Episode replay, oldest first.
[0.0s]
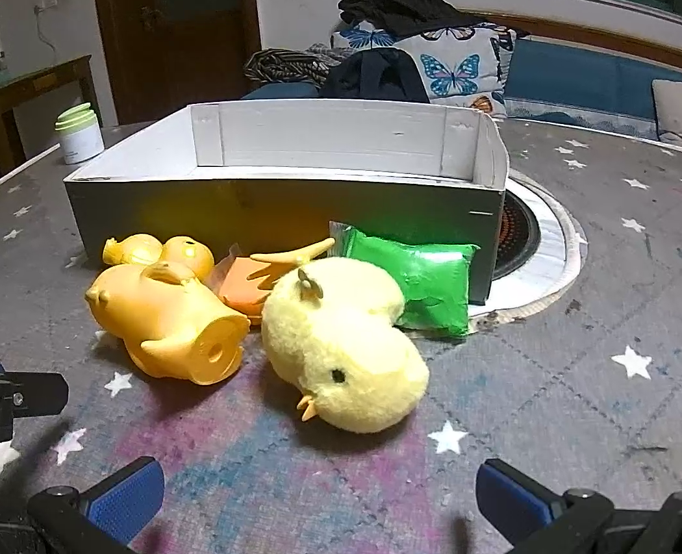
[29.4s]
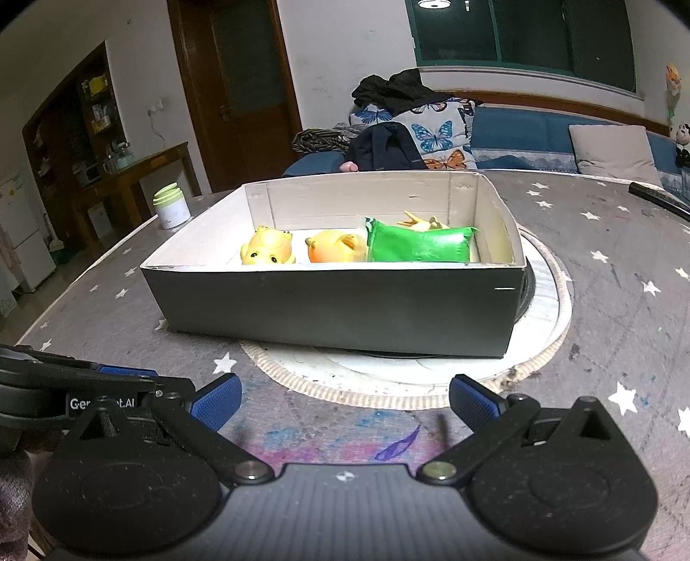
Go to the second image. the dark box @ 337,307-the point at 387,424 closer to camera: point at 387,424
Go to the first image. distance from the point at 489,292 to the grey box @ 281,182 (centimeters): 13.3
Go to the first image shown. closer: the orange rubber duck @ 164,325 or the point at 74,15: orange rubber duck @ 164,325
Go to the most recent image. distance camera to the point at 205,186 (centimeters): 230.5
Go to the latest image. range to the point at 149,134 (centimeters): 207.8
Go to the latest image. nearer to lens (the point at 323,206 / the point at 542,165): point at 323,206
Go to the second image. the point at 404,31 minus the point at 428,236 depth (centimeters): 121.2
